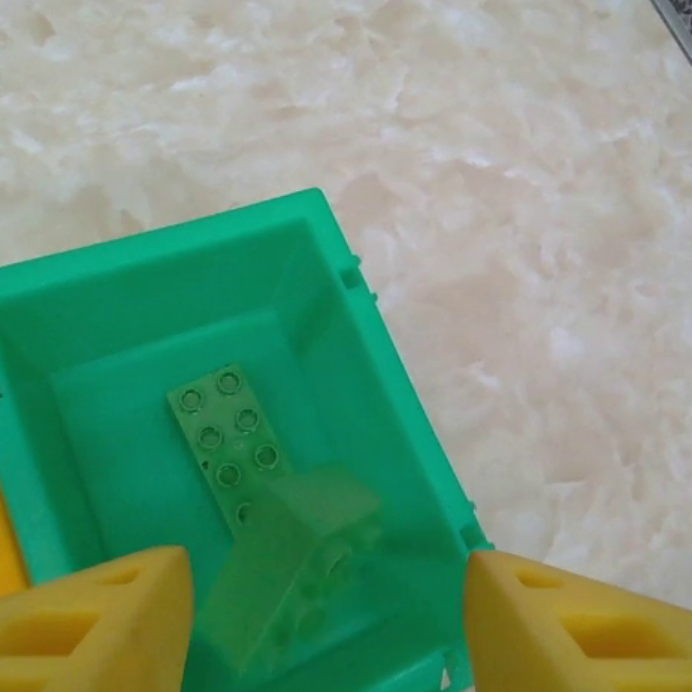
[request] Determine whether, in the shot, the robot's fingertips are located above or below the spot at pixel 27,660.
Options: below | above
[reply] above
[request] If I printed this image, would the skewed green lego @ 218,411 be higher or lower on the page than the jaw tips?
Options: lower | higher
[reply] higher
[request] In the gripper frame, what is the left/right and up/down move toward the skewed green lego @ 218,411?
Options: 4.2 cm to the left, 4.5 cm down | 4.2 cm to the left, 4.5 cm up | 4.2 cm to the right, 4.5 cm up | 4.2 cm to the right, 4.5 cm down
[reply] 4.2 cm to the left, 4.5 cm down
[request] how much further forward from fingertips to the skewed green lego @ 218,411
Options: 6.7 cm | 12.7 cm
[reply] 12.7 cm
